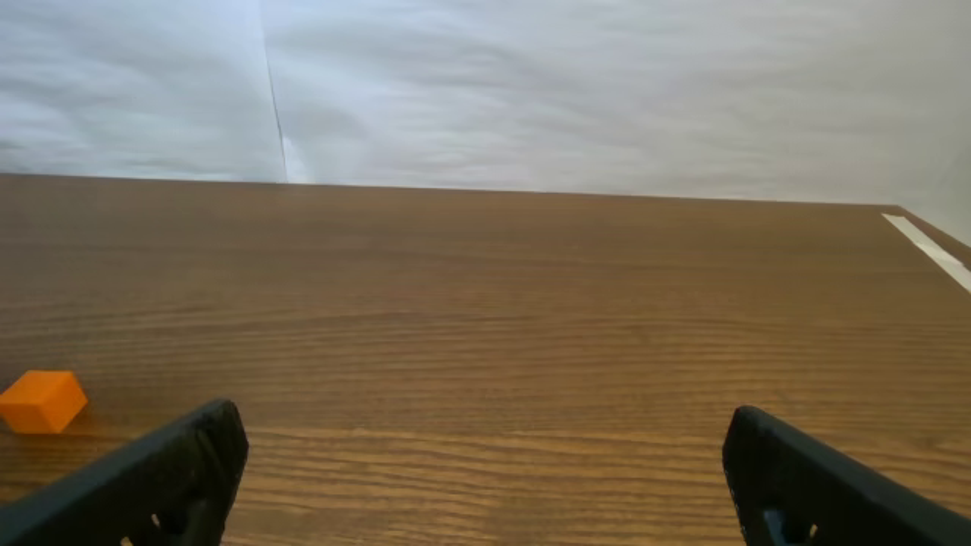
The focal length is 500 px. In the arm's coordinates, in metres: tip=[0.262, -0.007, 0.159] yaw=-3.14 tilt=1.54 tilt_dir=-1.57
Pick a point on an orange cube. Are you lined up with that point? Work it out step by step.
Orange cube: pixel (43, 402)
Going straight down, the gripper lands: below the picture
Offset right in the picture ≈ -0.254 m
Offset up in the picture ≈ 0.135 m
Picture right, in the arm's axes = (cos(yaw), sin(yaw)) = (cos(-3.14), sin(-3.14)) = (-1.000, -0.002)
Picture up, in the arm's axes = (-sin(yaw), cos(yaw)) = (0.002, -1.000)
Move = offset right * picture right + offset up * picture up = -0.254 * (-1.000, -0.002) + 0.135 * (0.002, -1.000) = (0.254, -0.134) m
Target = tip + move = (0.262, -0.007) + (0.254, -0.134) = (0.516, -0.141) m
Length of the move = sqrt(0.254^2 + (-0.134)^2) = 0.287 m
Lined up (within 0.02 m)? 0.287 >= 0.02, so no
